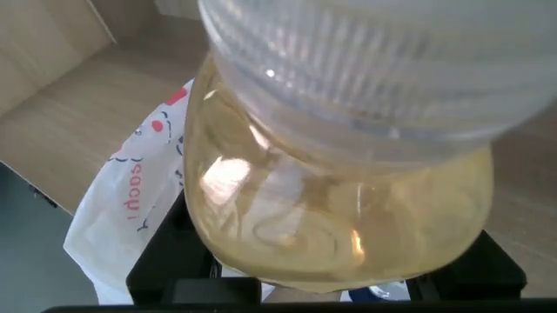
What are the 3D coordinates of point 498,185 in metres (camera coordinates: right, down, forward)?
(0.250, 0.036, 0.323)

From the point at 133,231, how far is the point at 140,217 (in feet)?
0.05

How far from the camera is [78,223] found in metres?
0.22

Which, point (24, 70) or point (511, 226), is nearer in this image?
point (511, 226)

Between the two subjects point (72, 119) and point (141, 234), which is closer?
point (141, 234)

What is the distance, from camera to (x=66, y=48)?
0.59m

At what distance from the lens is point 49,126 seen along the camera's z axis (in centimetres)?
49.8

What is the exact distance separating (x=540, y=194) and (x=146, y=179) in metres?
0.41

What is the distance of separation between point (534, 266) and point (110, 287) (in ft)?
1.21

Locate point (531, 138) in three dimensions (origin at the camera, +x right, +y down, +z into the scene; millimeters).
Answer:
(318, -19, 357)

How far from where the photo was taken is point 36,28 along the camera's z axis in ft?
1.79

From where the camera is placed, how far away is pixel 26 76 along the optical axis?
0.55m

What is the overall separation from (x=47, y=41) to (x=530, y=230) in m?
0.82

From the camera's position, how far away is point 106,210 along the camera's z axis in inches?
9.24

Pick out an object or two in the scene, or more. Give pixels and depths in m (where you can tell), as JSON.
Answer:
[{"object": "bottle", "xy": [349, 200]}, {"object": "bag", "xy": [130, 209], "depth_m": 0.262}]

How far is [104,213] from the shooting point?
233 millimetres

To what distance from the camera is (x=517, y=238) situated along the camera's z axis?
28.2 centimetres

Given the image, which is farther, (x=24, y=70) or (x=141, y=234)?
(x=24, y=70)
